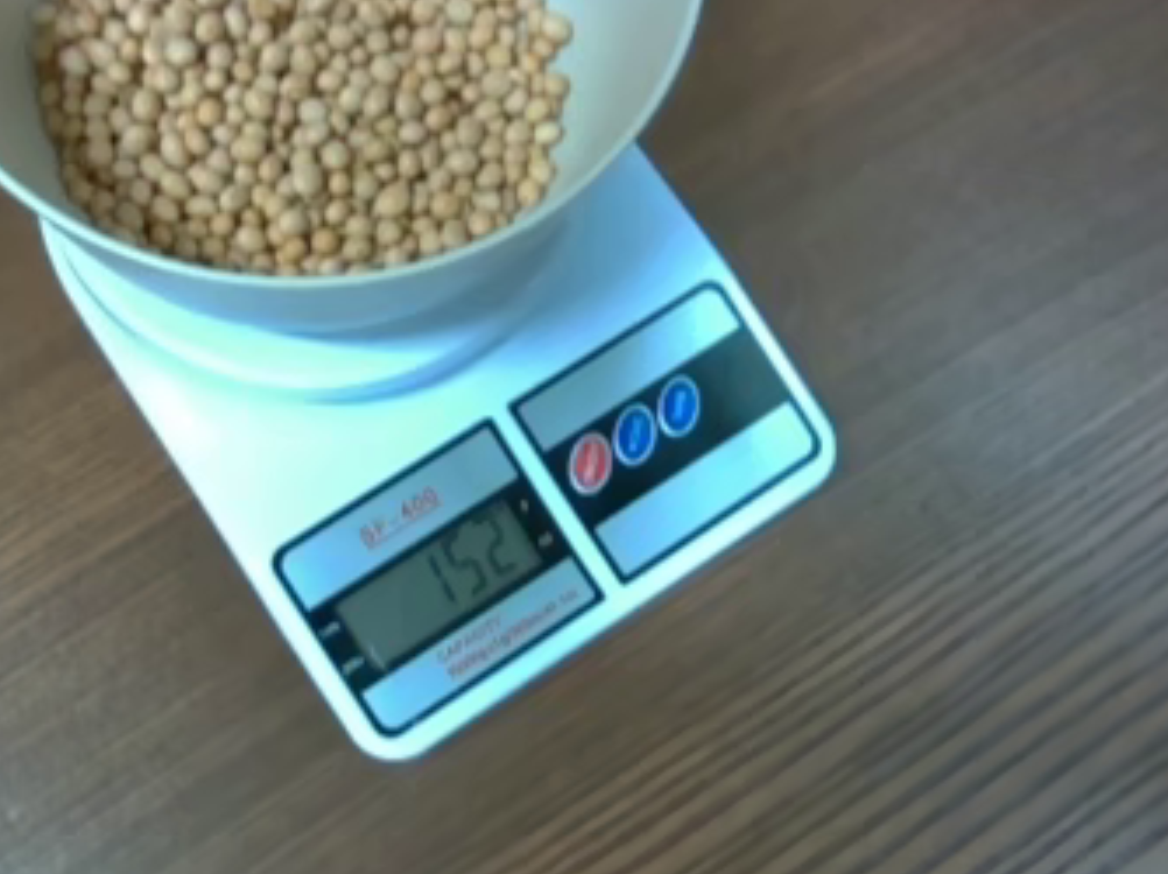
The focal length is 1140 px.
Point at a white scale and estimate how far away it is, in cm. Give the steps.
Location: (473, 477)
Edges: (207, 508), (679, 208)
Span in the image = √((679 − 207)² + (508 − 208)²) = 559 px
Real span ≈ 14.9 cm
Distance = focal length × real span / span in the image = 1140 × 14.9 / 559 = 30.4 cm
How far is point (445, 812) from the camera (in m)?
0.30
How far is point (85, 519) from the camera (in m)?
0.31
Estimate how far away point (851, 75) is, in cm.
34.2
